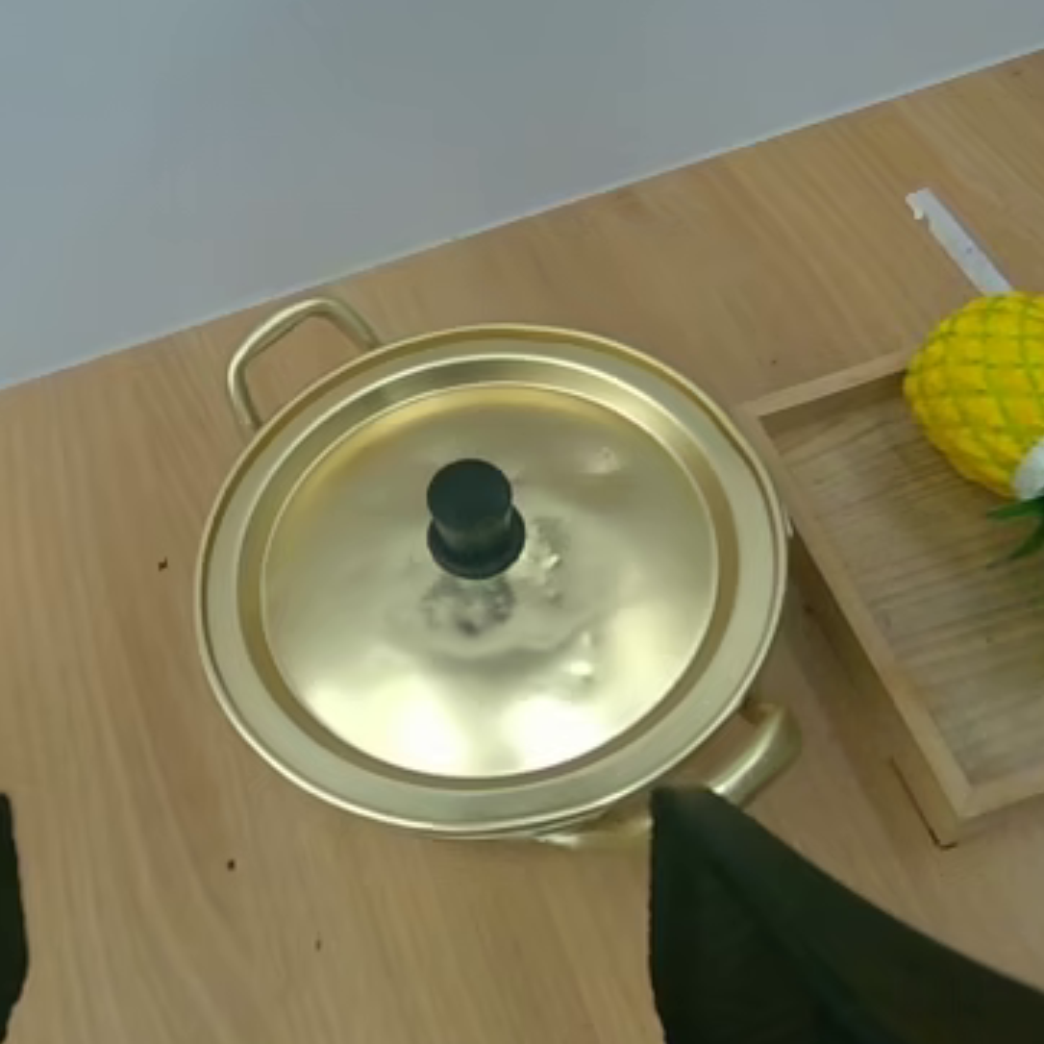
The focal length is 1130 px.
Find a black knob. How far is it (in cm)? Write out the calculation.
Position in the image: (480, 514)
Endpoints: (477, 459), (477, 581)
Apparent size = 581 − 459 = 122 px
True size ≈ 3.4 cm
Distance = focal length × true size ÷ apparent size = 1130 × 3.4 ÷ 122 = 31.5 cm
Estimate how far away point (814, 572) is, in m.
0.366
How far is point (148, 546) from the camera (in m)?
0.433
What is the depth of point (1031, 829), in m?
0.335
